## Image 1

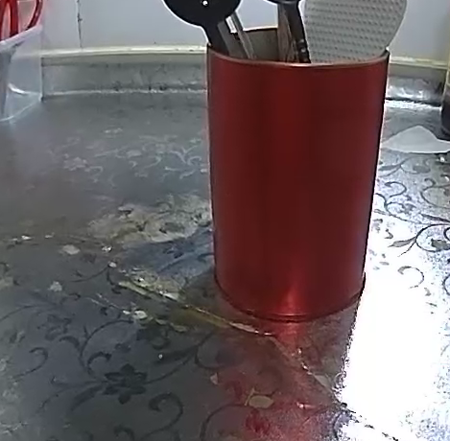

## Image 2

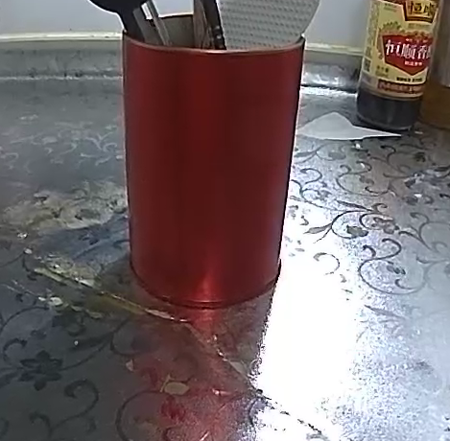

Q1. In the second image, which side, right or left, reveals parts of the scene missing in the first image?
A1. right

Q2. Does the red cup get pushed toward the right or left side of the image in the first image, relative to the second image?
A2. right

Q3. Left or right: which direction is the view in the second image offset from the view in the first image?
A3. right

